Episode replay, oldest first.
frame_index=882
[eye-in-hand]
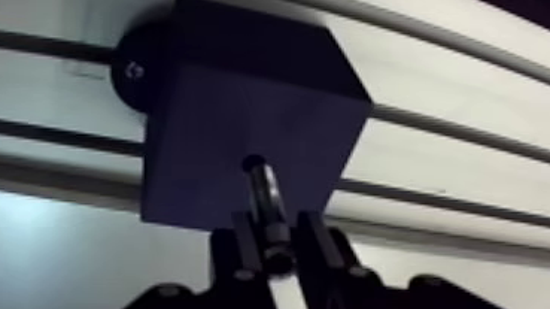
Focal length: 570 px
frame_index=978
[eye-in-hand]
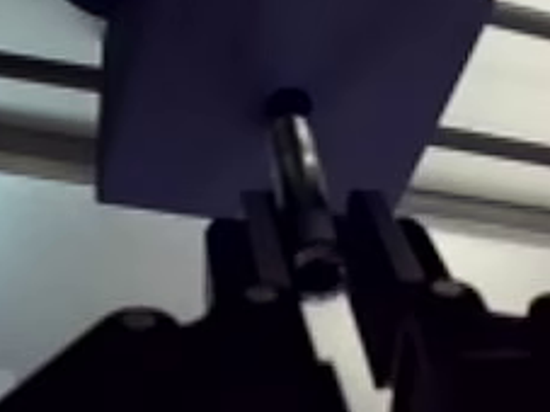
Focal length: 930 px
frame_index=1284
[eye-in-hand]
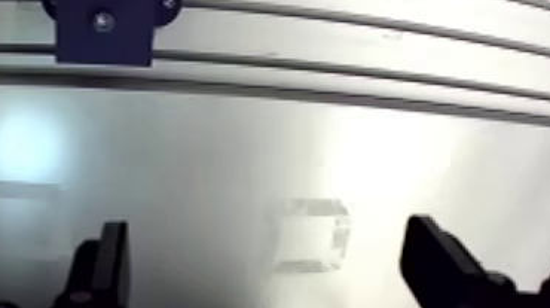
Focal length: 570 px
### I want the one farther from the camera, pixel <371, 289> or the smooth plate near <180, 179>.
Pixel <371, 289>.

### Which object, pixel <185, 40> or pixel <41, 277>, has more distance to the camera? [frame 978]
Pixel <41, 277>.

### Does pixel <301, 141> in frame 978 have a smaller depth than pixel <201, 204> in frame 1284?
Yes.

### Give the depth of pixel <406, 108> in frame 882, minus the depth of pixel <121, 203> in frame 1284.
-24.7 cm.

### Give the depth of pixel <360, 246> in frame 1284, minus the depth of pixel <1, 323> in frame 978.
29.5 cm.

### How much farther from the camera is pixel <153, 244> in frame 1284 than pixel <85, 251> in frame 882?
26.9 cm.

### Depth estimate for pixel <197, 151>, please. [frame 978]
21.3 cm.

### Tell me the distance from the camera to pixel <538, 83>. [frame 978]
30.4 cm.

